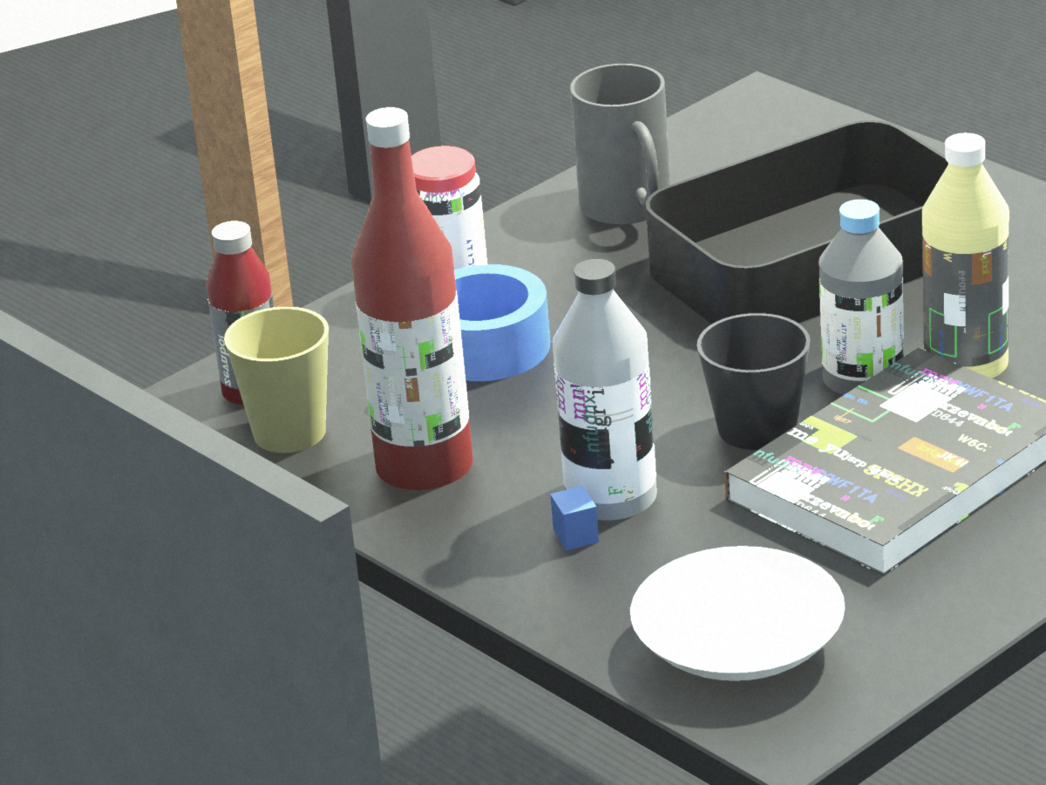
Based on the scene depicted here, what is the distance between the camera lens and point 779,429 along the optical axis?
8.260 feet

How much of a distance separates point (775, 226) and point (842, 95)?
176.1 cm

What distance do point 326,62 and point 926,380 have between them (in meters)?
2.332

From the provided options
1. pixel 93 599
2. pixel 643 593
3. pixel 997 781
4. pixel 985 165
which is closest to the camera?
pixel 93 599

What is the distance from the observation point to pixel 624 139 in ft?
9.183

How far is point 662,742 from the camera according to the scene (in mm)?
2253

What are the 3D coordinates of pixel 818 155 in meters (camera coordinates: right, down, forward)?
(0.254, -0.204, 2.827)

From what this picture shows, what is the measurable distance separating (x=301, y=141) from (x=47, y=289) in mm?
478

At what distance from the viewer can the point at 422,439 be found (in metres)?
2.490

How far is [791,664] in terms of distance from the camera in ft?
7.368

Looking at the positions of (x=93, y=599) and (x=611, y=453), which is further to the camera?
(x=611, y=453)

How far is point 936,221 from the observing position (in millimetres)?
2523

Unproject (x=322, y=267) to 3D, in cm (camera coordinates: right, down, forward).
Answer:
(-25.8, -16.2, 424.0)

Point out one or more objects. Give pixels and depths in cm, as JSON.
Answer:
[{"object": "bottle", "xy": [409, 324], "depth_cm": 243.6}, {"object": "bowl", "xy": [737, 612], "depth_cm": 234.2}]

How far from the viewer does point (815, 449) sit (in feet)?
8.109

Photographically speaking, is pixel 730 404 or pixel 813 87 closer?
pixel 730 404

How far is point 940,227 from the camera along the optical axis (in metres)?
2.521

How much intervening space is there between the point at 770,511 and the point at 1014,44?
2321 mm
